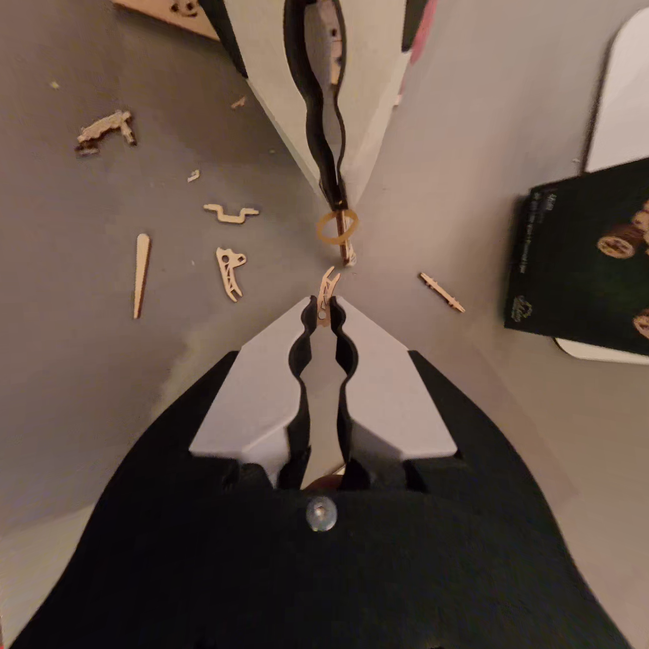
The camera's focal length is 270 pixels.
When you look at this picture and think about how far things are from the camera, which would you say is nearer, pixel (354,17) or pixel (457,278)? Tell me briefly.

Pixel (354,17) and pixel (457,278) differ in depth, and the closer of them is pixel (354,17).

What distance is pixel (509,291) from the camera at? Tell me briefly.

The estimated depth of pixel (509,291) from the camera is 19.5 cm.

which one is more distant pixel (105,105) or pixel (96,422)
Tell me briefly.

Depth comparison of pixel (105,105) and pixel (96,422): the farther is pixel (96,422).

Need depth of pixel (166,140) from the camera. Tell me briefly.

From where the picture was taken, pixel (166,140) is about 16.4 cm away.

